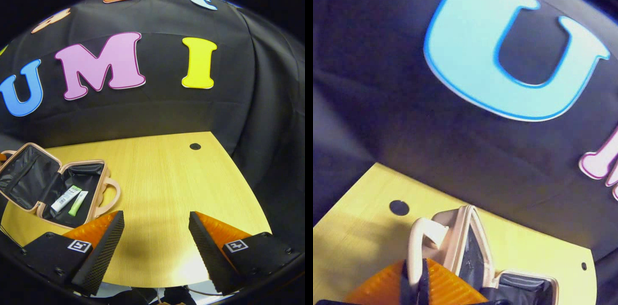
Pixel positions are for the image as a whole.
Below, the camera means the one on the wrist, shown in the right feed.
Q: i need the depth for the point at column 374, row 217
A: ~15.3 in
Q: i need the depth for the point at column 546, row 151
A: ~15.3 in
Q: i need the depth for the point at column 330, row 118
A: ~14.6 in
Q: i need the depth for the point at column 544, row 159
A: ~15.9 in
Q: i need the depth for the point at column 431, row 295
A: ~2.9 in
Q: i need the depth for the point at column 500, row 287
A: ~13.5 in
